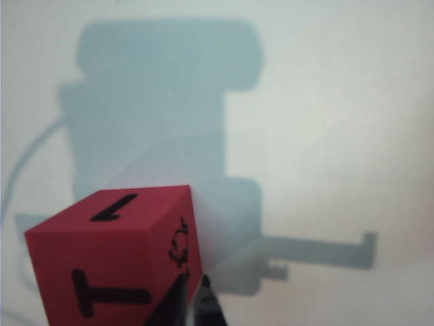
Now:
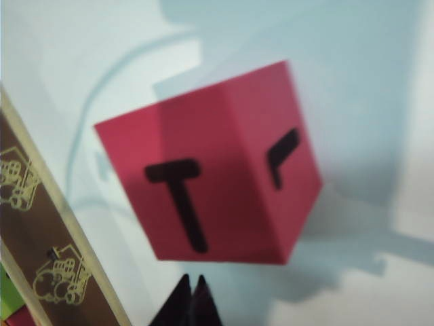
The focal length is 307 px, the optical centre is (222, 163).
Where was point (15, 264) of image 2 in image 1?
out of view
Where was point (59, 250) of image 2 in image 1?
out of view
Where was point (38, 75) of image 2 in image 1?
out of view
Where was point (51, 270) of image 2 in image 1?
out of view
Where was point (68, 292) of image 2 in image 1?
out of view
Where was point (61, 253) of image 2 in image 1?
out of view
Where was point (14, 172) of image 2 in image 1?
out of view
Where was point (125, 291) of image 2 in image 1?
out of view
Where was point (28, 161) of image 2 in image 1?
out of view
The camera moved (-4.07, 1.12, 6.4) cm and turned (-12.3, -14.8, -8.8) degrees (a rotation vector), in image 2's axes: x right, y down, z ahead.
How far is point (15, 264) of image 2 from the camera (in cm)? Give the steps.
In image 1: out of view, so can't triangulate
Depth by eye: about 18.5 cm
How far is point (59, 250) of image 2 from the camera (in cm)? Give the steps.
In image 1: out of view, so can't triangulate
Depth by eye: about 20.8 cm
